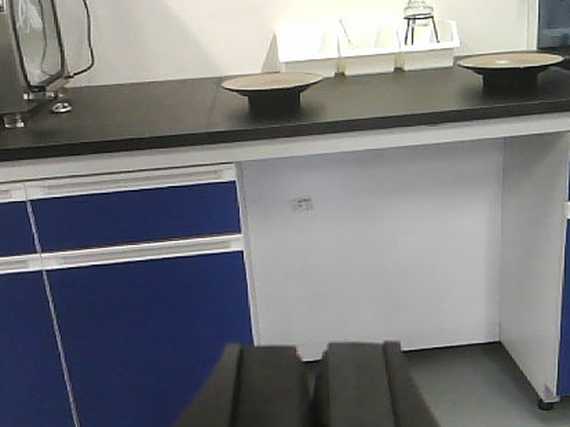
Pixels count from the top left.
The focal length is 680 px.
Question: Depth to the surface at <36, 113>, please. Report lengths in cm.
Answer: 154.3 centimetres

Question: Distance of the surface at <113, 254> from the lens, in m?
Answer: 1.340 metres

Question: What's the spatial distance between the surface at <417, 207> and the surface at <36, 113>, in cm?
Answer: 92.8 centimetres

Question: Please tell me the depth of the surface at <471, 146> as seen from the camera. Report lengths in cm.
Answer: 167.5 centimetres

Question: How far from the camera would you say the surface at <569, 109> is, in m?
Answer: 1.274 metres

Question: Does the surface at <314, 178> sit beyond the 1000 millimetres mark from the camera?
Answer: yes

